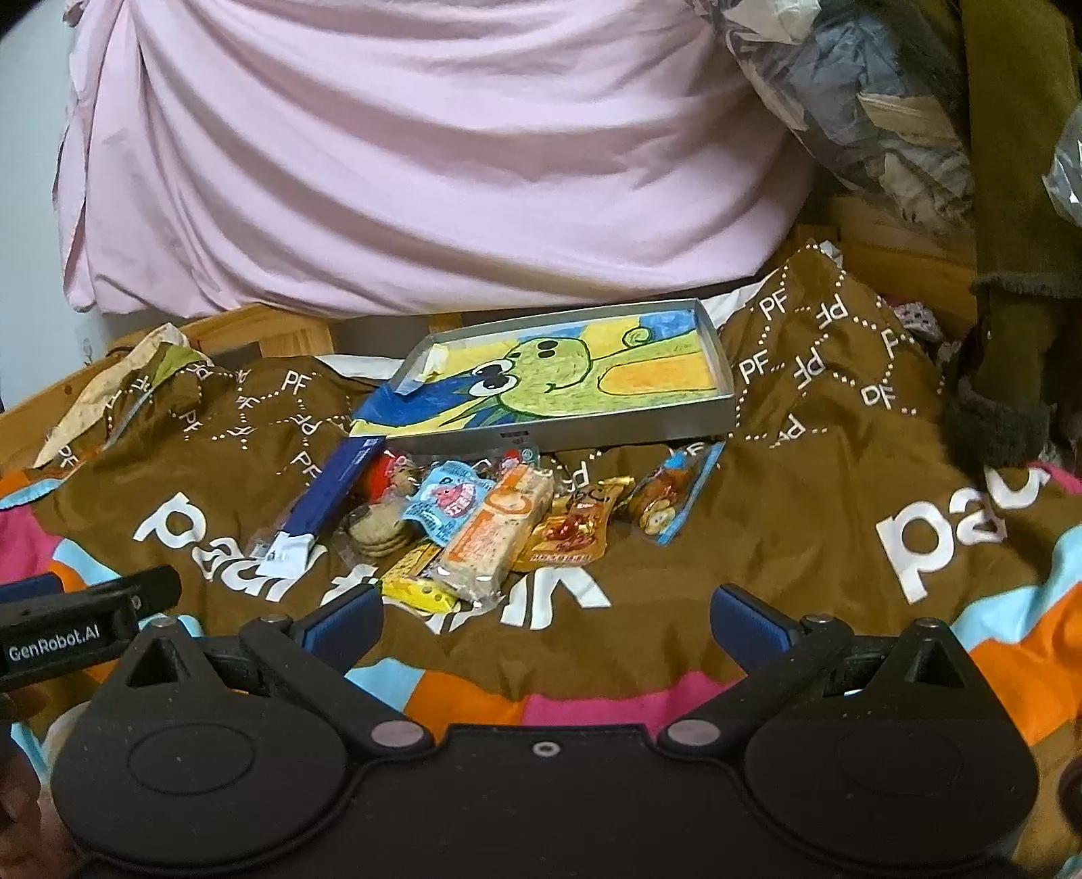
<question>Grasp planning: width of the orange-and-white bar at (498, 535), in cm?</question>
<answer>I'd say 3.8 centimetres.</answer>
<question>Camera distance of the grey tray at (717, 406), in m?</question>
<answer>About 0.379 metres.</answer>
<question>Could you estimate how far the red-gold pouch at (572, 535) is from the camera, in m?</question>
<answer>Roughly 0.336 metres from the viewpoint.</answer>
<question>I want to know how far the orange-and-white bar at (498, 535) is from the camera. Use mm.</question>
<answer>309 millimetres from the camera.</answer>
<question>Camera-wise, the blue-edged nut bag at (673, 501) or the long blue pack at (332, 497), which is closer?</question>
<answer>The blue-edged nut bag, it seems.</answer>
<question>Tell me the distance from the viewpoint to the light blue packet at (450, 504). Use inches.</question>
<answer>It's 14.4 inches away.</answer>
